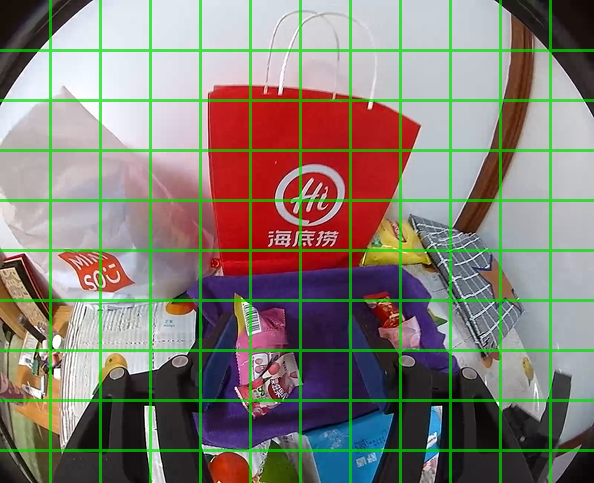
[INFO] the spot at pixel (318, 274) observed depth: 34 centimetres
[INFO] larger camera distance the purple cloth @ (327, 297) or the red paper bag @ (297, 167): The purple cloth
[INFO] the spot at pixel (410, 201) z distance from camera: 48 centimetres
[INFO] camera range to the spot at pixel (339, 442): 16 centimetres
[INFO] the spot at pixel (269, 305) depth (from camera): 32 centimetres
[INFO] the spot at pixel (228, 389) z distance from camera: 23 centimetres
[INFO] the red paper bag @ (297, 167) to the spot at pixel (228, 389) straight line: 26 centimetres
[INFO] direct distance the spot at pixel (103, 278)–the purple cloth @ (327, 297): 32 centimetres
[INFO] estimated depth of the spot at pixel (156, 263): 23 centimetres
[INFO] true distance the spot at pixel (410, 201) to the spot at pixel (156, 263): 52 centimetres
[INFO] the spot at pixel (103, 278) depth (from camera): 21 centimetres
